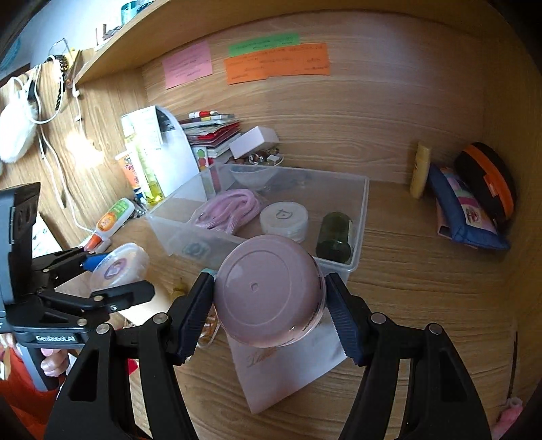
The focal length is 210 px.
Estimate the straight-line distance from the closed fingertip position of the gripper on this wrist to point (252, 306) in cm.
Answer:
3.7

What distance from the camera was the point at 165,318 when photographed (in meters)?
0.071

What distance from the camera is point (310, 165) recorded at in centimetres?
41.3

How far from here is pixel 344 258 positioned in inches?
8.50

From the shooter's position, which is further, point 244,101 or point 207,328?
point 244,101

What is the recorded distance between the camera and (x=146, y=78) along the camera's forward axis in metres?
0.384

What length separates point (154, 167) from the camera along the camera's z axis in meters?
0.400

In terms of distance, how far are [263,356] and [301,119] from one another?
385mm

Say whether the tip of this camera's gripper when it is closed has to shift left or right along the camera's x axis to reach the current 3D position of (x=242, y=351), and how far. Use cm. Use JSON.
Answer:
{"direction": "left", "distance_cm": 2.5}

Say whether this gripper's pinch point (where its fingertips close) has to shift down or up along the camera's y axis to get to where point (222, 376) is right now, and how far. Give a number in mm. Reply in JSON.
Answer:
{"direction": "down", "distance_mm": 102}

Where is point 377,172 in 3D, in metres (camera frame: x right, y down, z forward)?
(0.218, -0.104, 0.365)

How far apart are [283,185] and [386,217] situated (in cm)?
17.0

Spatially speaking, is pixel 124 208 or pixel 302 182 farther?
pixel 124 208

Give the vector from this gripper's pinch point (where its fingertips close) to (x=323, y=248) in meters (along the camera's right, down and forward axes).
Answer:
(0.060, -0.011, 0.095)

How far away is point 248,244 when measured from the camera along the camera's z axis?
0.110 meters

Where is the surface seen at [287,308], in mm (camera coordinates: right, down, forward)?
(8, 37, 88)

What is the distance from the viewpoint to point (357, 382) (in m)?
0.129

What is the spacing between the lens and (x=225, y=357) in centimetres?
16.7

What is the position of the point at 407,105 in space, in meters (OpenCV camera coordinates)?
(0.246, -0.210, 0.263)

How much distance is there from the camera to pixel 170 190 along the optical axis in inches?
16.98

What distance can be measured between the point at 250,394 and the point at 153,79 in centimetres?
64.6

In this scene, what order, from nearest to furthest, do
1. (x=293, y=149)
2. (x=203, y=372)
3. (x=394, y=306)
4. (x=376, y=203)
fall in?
(x=203, y=372), (x=394, y=306), (x=376, y=203), (x=293, y=149)

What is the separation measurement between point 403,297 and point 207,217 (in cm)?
28.3

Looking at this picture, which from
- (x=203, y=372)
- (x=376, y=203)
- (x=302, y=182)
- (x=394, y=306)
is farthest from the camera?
(x=376, y=203)

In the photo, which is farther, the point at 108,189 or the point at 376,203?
the point at 108,189

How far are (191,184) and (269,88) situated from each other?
0.774 feet

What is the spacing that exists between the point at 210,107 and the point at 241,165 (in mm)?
205
